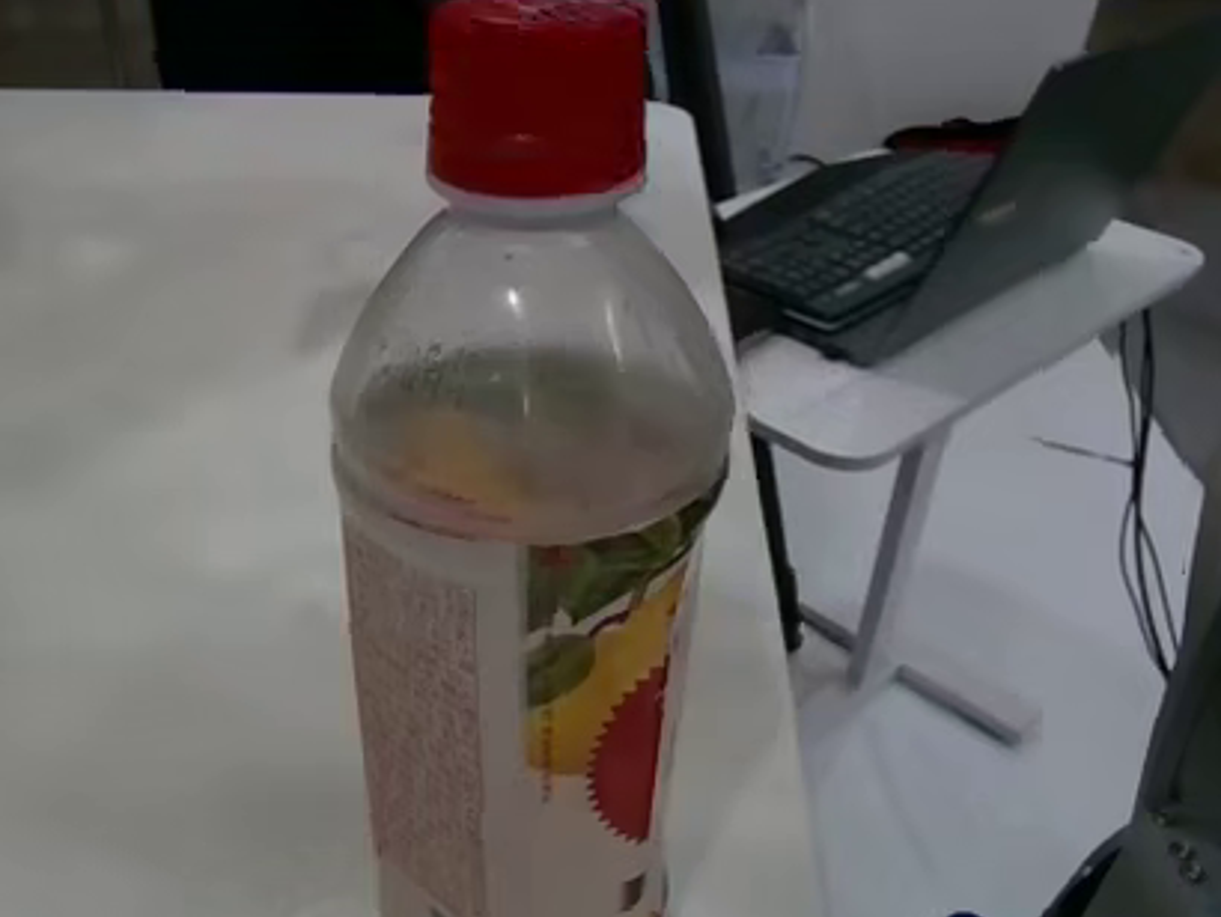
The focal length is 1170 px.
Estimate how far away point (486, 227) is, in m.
0.17
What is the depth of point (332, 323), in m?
0.55
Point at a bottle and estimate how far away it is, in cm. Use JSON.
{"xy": [531, 448], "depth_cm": 16.9}
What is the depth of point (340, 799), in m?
0.32
